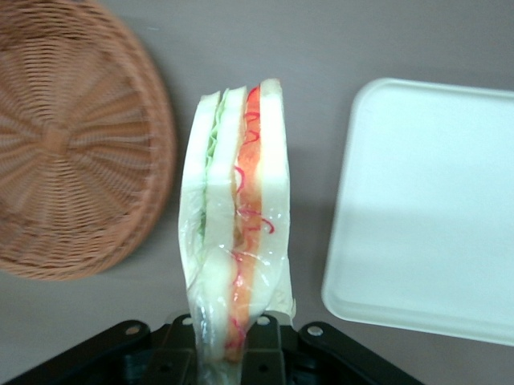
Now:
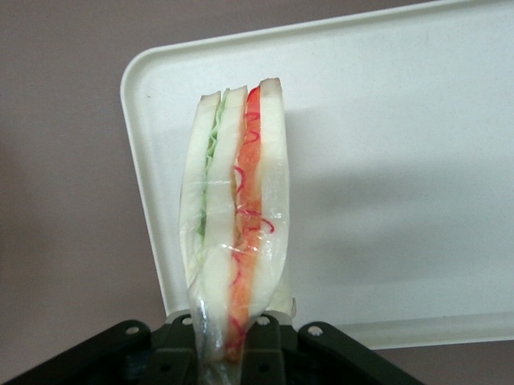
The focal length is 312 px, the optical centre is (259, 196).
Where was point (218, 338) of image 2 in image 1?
moved
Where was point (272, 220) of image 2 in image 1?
moved
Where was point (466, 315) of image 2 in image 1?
out of view
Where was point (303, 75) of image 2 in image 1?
[487, 124]
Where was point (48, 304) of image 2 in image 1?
hidden
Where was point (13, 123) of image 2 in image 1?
hidden
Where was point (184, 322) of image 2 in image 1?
on the gripper
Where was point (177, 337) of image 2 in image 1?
on the gripper
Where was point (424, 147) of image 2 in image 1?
out of view
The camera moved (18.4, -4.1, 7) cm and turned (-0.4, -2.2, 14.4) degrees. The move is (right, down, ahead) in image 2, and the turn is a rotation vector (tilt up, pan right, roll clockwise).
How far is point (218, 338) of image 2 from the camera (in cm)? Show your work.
Match in image 1: it moved, so can't triangulate
Estimated depth ≈ 11.6 cm
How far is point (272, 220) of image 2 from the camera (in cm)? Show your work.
Match in image 1: it moved, so can't triangulate
Estimated depth ≈ 12.9 cm
